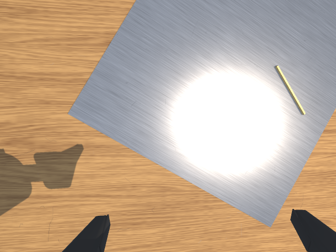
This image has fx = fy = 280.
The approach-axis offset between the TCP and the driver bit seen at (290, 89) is 25.4 centimeters.
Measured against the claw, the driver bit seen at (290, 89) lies right.
